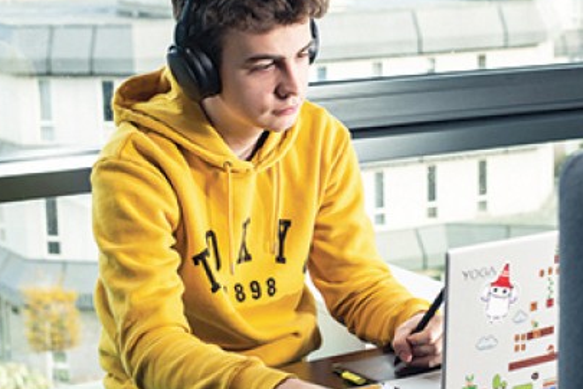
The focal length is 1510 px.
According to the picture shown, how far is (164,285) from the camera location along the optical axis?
2.12 meters

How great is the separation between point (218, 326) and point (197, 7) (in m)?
0.47

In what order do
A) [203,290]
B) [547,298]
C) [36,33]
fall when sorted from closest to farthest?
[547,298], [203,290], [36,33]

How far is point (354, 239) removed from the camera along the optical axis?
2451mm

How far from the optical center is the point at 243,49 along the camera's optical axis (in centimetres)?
218

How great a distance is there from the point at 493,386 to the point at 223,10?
67cm

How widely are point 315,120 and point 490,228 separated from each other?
953 millimetres

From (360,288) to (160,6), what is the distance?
70 cm

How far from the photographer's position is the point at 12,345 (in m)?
2.76

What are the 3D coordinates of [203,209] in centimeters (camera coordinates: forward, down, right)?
(224, 2, -13)

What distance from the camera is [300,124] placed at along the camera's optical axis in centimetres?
239

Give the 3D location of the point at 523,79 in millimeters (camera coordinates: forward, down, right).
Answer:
(3155, -240, 484)

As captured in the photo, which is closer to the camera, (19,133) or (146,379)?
(146,379)

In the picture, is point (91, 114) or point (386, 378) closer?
point (386, 378)

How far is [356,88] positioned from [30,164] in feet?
2.16

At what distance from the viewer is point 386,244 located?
3124 mm

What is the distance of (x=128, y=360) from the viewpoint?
84.6 inches

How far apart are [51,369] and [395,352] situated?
0.80 m

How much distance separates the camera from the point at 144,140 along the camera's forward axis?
2193 mm

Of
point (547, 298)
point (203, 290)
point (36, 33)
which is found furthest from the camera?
point (36, 33)

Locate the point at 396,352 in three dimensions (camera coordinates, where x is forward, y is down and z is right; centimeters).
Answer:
(224, 23, 16)

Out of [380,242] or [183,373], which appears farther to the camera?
[380,242]

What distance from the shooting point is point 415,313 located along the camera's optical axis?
2.34m
